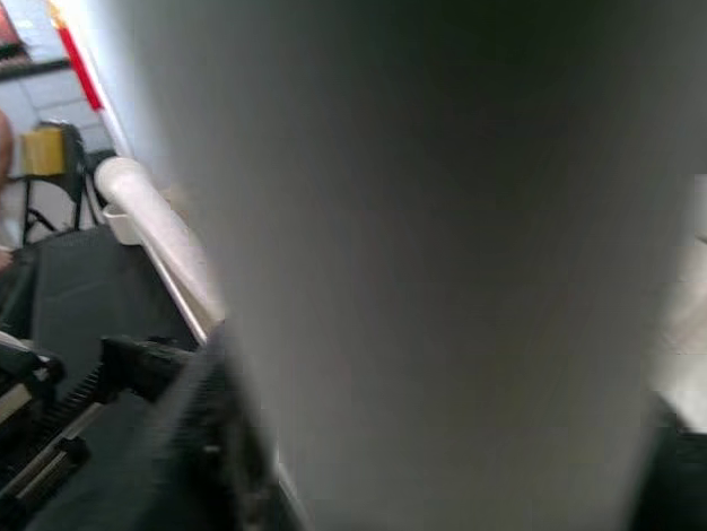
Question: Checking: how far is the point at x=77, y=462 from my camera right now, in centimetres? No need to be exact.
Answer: 18 centimetres.

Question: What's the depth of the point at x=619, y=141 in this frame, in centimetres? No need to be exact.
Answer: 4 centimetres.

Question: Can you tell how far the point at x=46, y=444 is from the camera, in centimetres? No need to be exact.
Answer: 17 centimetres.

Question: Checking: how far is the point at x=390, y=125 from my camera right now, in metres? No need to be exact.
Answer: 0.04 metres.

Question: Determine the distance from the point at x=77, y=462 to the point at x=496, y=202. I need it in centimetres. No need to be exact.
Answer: 21 centimetres.

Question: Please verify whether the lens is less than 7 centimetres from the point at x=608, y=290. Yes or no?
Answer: Yes.

